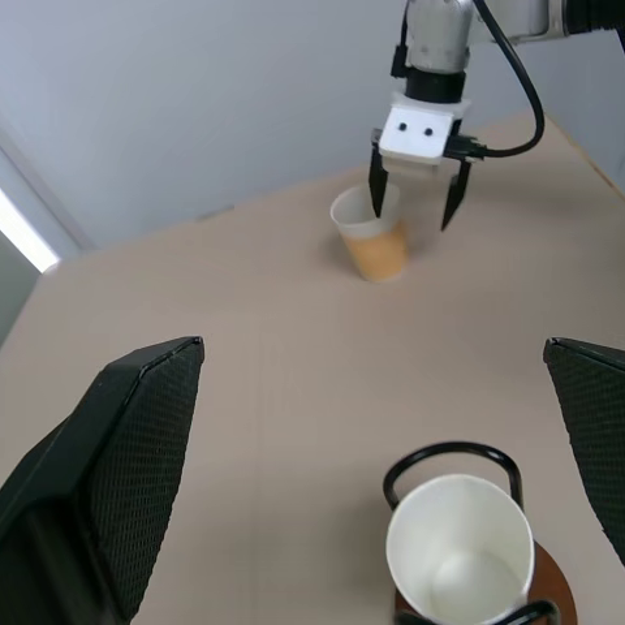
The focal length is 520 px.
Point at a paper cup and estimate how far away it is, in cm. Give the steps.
Pixel: (376, 244)
Edge pixels: (362, 185), (376, 282)
Size in pixels = sqrt((376 - 362)^2 + (282 - 185)^2) = 98 px
True size: about 9.7 cm
Distance = focal length * true size / size in pixels = 520 * 9.7 / 98 = 51.5 cm
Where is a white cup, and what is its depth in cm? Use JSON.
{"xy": [461, 543], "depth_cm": 29.7}
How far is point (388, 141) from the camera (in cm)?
40.0
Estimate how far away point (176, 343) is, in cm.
9.5
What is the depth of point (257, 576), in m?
0.361
